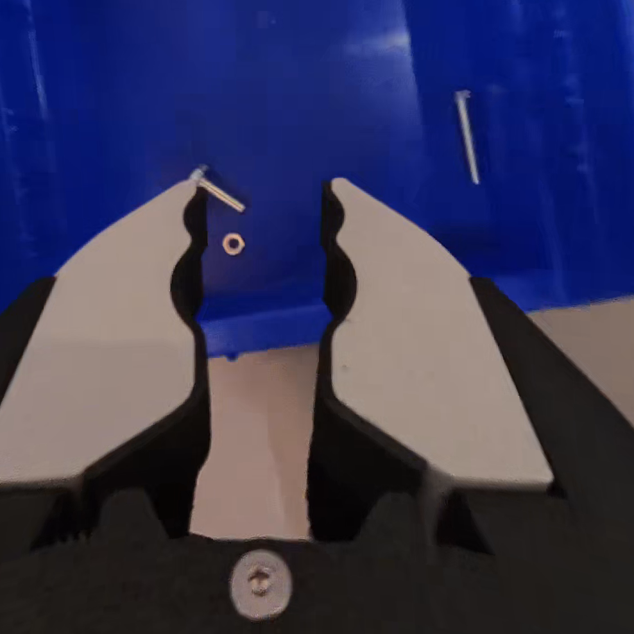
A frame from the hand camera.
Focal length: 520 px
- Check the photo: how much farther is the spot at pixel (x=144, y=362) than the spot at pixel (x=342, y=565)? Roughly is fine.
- around 2 cm
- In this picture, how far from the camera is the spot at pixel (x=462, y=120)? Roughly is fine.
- around 24 cm
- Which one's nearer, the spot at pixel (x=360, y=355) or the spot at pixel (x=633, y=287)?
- the spot at pixel (x=360, y=355)
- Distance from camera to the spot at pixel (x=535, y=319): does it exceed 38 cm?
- nope
